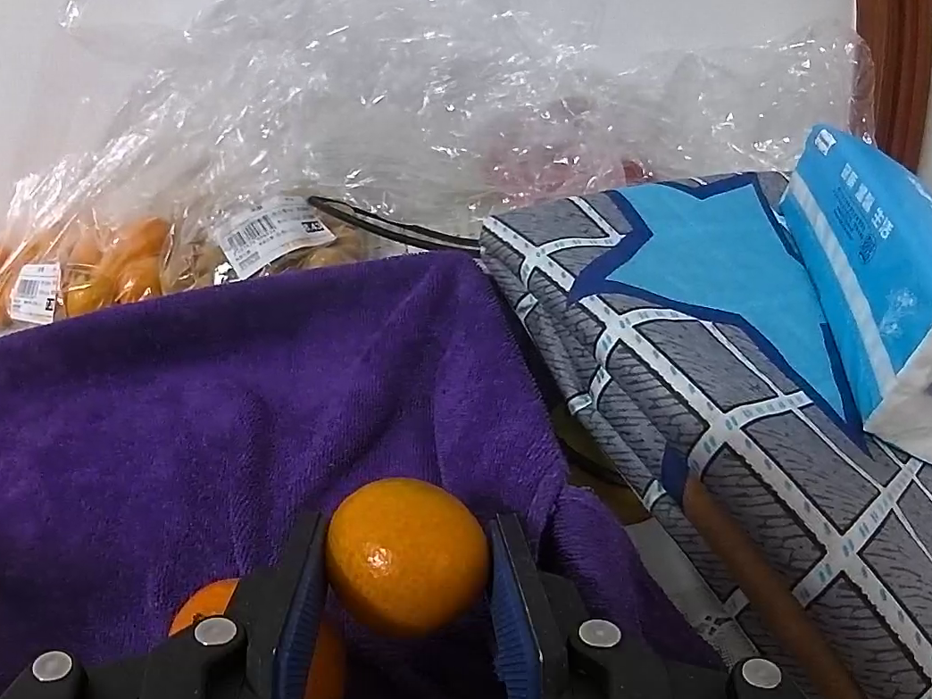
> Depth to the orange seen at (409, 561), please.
10.0 cm
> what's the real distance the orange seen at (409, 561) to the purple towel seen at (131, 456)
14.4 cm
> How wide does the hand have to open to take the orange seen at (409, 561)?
3.1 cm
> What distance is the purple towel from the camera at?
19.5 cm
